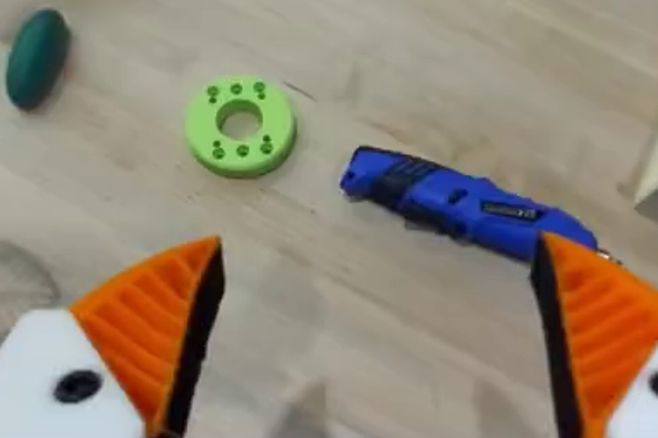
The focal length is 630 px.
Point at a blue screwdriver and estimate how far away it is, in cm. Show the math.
Pixel: (471, 208)
Opposite edges: (460, 239), (482, 177)
Size in pixels = sqrt((482 - 460)**2 + (239 - 177)**2) = 66 px
True size ~ 5.1 cm
Depth = focal length * true size / size in pixels = 630 * 5.1 / 66 = 48.7 cm
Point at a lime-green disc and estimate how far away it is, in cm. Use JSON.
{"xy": [241, 126], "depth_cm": 53.0}
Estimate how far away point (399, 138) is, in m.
0.54
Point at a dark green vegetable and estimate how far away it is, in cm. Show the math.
Pixel: (35, 55)
Opposite edges: (17, 106), (55, 10)
Size in pixels = sqrt((55 - 17)**2 + (106 - 10)**2) = 103 px
True size ~ 8.9 cm
Depth = focal length * true size / size in pixels = 630 * 8.9 / 103 = 54.4 cm
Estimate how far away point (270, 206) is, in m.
0.51
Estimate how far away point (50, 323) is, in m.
0.14
